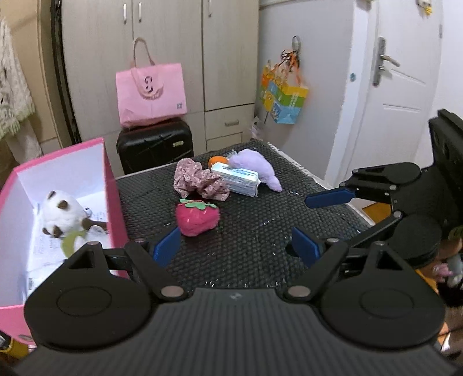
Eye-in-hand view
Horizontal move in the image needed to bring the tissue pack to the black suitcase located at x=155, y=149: left.
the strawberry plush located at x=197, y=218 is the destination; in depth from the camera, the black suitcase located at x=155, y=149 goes closer
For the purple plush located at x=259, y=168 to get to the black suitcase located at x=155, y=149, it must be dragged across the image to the left.
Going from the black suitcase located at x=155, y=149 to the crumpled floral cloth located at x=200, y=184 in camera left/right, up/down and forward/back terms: 11.6 in to the right, 5.4 in down and 22.5 in back.
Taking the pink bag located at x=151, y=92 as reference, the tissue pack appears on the right side in the photo.
